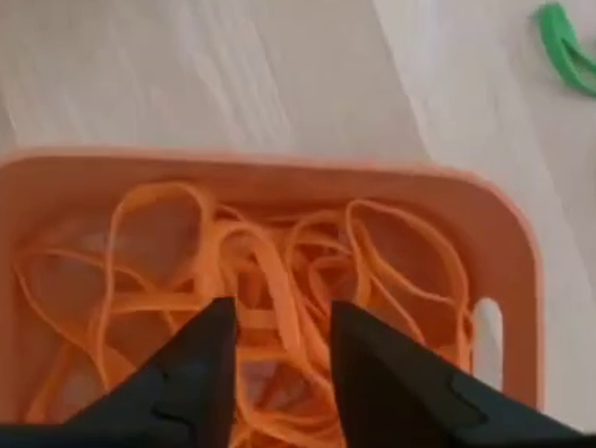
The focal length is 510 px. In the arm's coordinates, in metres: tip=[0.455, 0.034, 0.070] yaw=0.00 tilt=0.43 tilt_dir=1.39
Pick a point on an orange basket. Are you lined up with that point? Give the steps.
Orange basket: at (41, 182)
Going straight down, the gripper lands at: (263, 302)
Gap right in the picture: about -0.062 m
Gap up in the picture: about 0.033 m
Picture right, in the arm's axes = (cos(yaw), sin(yaw)) = (cos(0.00), sin(0.00)) = (1.000, 0.000)
Picture up, in the arm's axes = (-sin(yaw), cos(yaw)) = (0.000, 1.000)
Move = gap right * picture right + gap up * picture up = -0.062 * (1.000, 0.000) + 0.033 * (0.000, 1.000) = (-0.062, 0.033) m
Target = tip + move = (0.455, 0.034) + (-0.062, 0.033) = (0.393, 0.067) m
Distance to move = sqrt((-0.062)^2 + 0.033^2) = 0.070 m
Lined up (within 0.02 m)? 0.070 >= 0.02, so no
